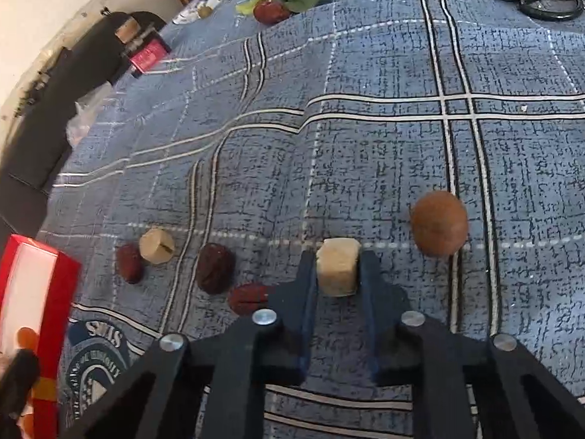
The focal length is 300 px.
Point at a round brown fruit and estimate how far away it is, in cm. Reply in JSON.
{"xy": [439, 223], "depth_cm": 10.6}
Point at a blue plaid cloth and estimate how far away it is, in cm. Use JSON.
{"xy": [511, 156], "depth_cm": 12.7}
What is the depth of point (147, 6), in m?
1.101
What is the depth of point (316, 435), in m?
0.093
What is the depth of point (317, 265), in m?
0.106
